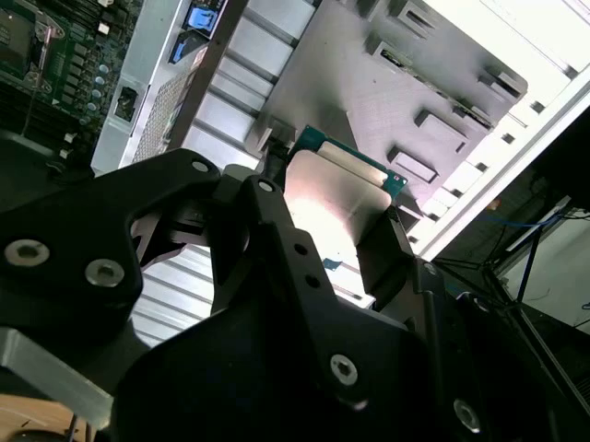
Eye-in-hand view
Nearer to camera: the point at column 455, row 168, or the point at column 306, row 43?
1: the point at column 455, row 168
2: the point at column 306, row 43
2
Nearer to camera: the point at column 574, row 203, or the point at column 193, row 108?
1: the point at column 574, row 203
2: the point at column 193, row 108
2
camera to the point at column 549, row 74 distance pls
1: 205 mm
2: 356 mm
2
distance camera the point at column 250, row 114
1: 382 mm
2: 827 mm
1
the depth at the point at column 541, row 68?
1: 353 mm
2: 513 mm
1
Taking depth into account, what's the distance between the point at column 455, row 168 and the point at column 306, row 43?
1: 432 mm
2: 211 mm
2
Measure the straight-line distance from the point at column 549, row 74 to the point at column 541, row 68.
12 mm
